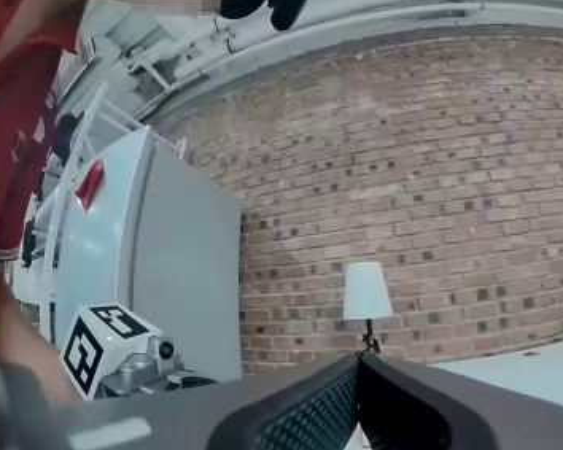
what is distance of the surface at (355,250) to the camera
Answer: 934 millimetres from the camera.
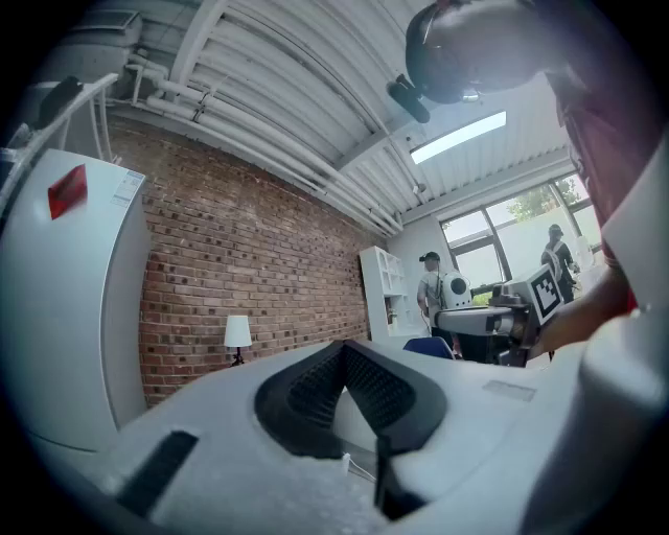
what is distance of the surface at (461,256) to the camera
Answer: 2525 millimetres from the camera.
